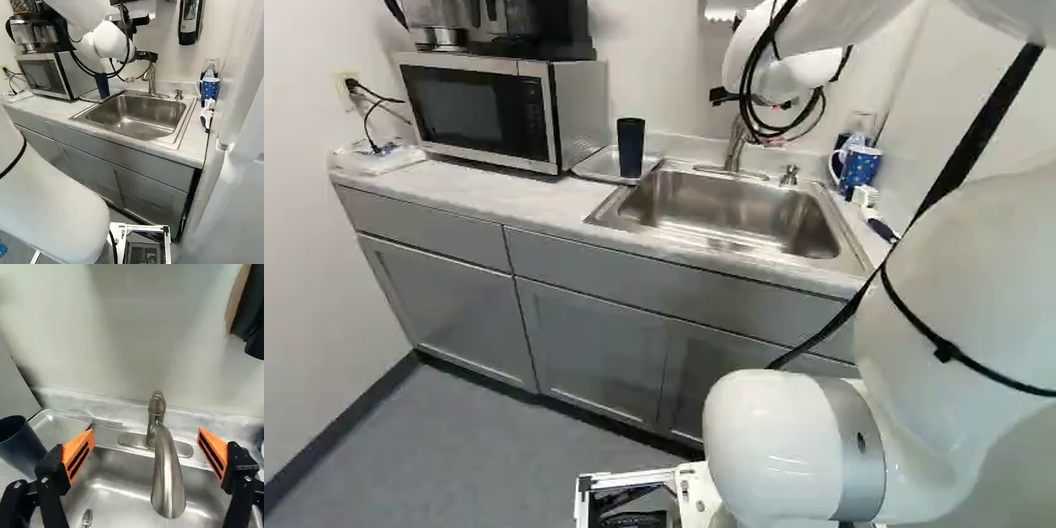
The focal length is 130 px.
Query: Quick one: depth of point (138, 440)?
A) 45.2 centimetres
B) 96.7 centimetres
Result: A
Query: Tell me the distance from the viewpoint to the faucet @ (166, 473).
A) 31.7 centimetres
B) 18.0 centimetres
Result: B
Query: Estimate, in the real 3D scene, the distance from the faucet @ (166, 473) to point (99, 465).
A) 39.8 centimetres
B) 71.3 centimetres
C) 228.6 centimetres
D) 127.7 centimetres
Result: A
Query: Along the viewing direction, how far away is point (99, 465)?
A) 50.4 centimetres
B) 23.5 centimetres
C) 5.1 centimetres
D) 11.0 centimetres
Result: A
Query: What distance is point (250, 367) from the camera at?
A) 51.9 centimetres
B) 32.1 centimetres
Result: B
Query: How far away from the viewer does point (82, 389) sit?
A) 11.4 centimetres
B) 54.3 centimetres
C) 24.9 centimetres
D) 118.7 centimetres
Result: B
